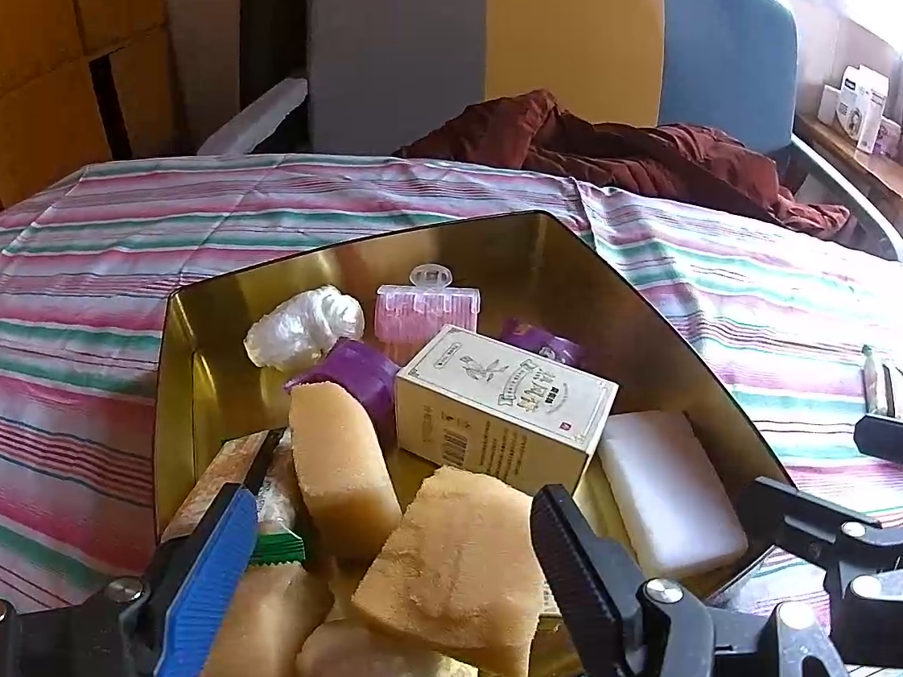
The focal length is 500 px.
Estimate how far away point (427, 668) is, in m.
0.15
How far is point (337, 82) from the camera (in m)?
0.94
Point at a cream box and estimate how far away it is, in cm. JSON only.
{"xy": [505, 407], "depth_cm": 21.4}
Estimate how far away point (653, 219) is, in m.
0.44
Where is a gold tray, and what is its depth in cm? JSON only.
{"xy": [565, 250], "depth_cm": 32.9}
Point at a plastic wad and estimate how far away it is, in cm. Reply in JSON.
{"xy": [303, 323], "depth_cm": 29.7}
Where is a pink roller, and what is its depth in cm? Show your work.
Location: (428, 311)
Endpoints: (373, 331), (468, 288)
Size in pixels = √((468 - 373)² + (331 - 288)²) = 104 px
Real size ≈ 6.6 cm
Depth = focal length × real size / size in pixels = 500 × 6.6 / 104 = 31.7 cm
